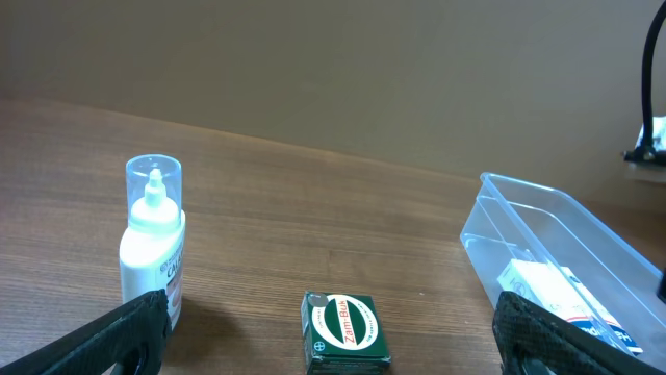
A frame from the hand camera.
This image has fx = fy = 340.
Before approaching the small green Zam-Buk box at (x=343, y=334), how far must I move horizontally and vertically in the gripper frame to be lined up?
Right: 0.8cm, down: 14.3cm.

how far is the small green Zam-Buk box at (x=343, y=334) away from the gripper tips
18.2cm.

